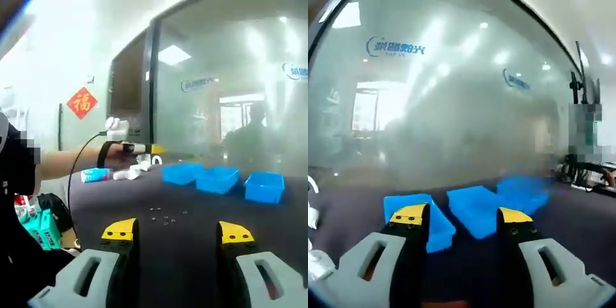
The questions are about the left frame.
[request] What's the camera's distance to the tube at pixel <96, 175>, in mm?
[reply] 614 mm.
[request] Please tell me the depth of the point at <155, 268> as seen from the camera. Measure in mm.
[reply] 144 mm.
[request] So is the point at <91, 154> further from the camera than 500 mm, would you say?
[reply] No.
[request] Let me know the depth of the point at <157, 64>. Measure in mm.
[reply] 978 mm.
